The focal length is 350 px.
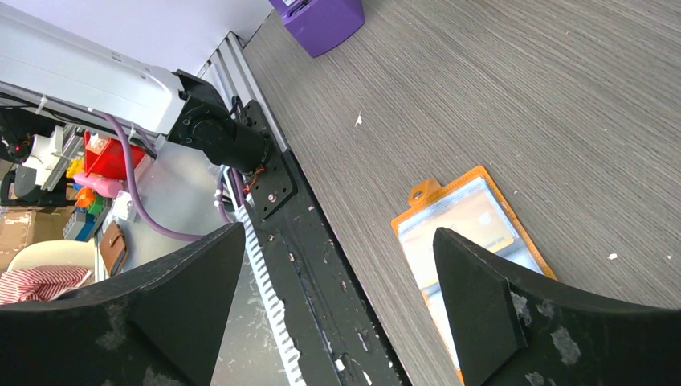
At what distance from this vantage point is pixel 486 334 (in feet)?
0.313

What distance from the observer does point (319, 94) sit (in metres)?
0.471

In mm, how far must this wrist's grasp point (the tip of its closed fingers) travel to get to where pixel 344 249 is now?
240

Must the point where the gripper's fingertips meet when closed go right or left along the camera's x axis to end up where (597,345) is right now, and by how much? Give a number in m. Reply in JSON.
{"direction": "right", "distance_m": 0.044}

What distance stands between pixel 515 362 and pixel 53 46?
0.389 metres

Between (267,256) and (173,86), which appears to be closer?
(173,86)

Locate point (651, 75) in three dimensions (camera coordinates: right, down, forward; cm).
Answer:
(23.0, -8.8, 25.6)

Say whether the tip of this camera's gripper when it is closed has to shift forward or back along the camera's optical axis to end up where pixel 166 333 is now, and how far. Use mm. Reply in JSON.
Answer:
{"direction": "back", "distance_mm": 63}

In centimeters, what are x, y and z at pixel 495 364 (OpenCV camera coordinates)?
(4.0, 4.4, 9.0)

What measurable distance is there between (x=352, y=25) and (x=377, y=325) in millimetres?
365

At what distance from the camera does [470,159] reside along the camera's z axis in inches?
12.74

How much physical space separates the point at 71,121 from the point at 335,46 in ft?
1.719

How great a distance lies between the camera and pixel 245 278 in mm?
466

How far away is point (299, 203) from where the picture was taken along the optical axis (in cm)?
44.2

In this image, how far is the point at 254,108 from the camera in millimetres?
542

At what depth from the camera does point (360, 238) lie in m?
0.376

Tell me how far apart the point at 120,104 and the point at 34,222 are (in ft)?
9.305

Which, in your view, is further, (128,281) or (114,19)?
(114,19)

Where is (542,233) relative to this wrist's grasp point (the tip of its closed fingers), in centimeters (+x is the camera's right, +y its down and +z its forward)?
(16.2, 1.4, 12.4)

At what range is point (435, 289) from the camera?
0.304 metres

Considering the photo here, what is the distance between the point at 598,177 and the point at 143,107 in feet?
1.363

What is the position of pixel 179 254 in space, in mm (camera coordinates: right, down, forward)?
(-50, 18, 106)

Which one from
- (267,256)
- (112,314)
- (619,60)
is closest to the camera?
(112,314)

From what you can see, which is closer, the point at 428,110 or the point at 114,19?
the point at 428,110

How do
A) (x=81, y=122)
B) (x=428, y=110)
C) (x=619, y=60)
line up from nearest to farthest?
(x=619, y=60)
(x=428, y=110)
(x=81, y=122)

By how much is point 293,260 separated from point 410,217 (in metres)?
0.164

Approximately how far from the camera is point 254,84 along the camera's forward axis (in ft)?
1.881
